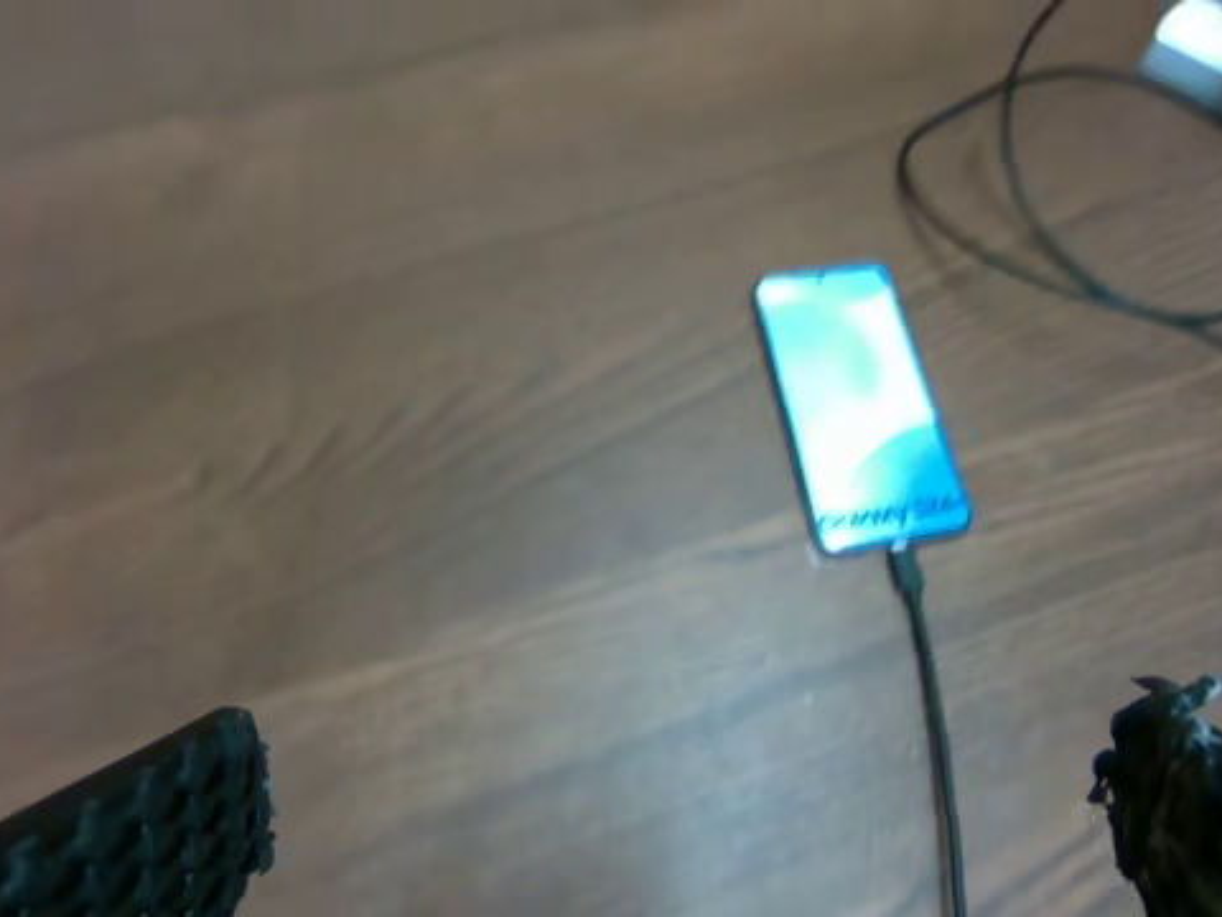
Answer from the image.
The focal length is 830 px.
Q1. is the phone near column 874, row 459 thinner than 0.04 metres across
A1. no

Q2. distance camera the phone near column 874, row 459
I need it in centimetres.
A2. 40.2

